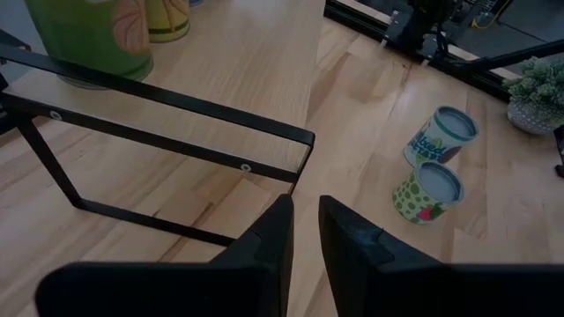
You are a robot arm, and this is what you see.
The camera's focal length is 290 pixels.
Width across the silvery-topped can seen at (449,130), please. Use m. 0.059 metres
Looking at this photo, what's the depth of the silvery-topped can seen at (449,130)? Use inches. 15.0 inches
